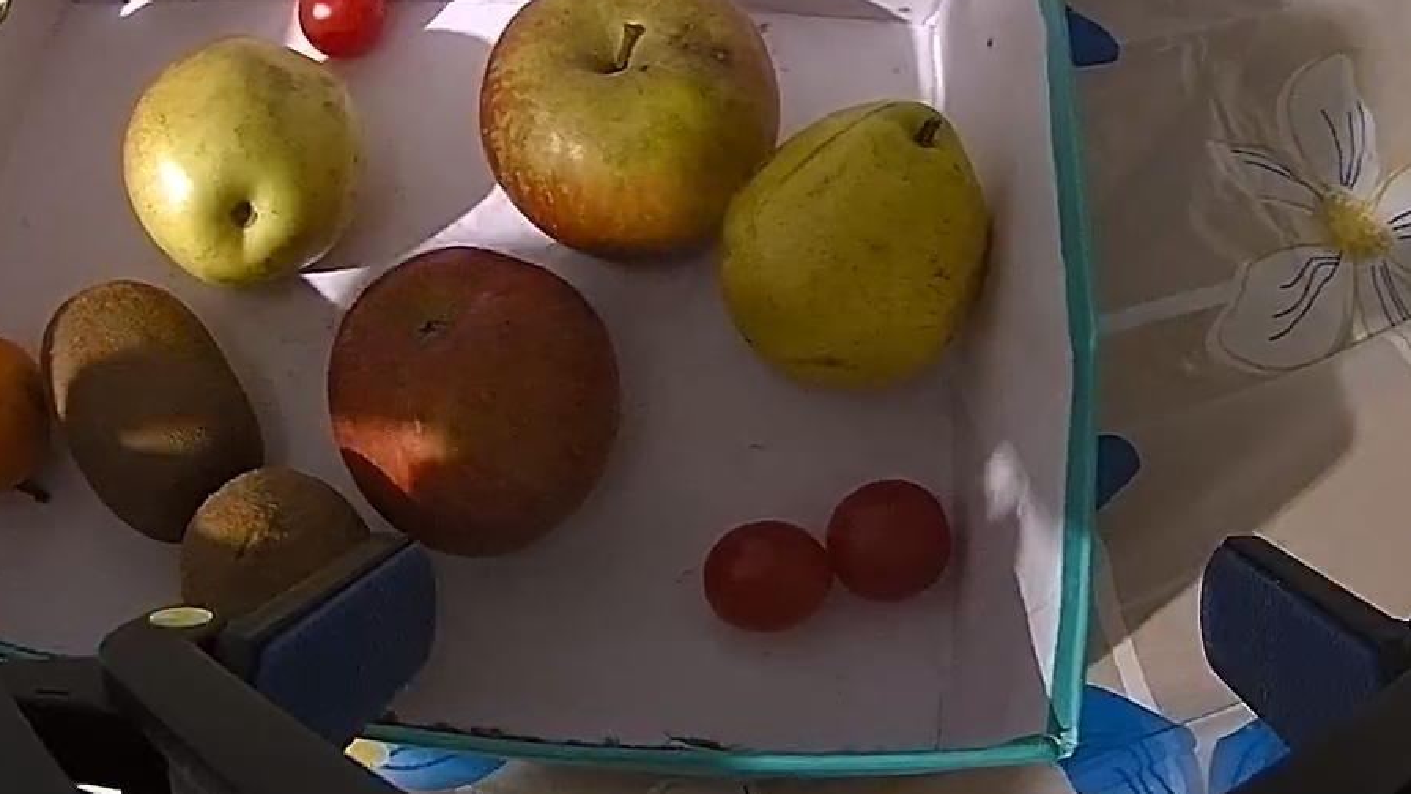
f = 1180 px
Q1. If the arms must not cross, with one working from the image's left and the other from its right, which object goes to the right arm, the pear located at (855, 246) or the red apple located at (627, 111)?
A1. the pear

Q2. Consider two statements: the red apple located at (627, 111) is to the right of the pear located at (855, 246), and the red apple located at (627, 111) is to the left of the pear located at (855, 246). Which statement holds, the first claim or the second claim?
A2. the second claim

